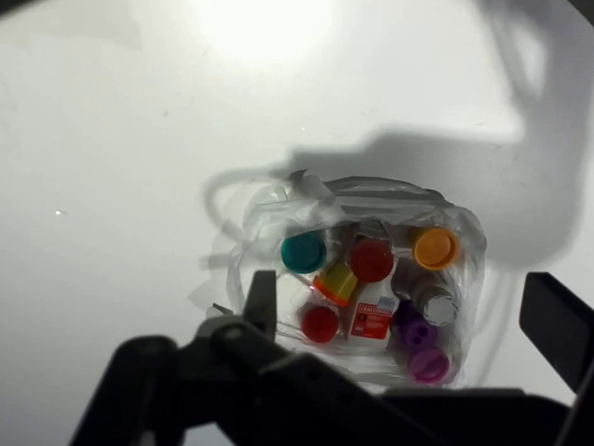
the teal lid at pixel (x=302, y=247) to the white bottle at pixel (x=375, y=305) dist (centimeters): 12.5
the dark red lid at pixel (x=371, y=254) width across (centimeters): 4.5
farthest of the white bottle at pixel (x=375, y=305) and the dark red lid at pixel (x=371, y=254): white bottle
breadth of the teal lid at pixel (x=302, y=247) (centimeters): 5.1
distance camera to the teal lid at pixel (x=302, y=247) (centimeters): 52.2
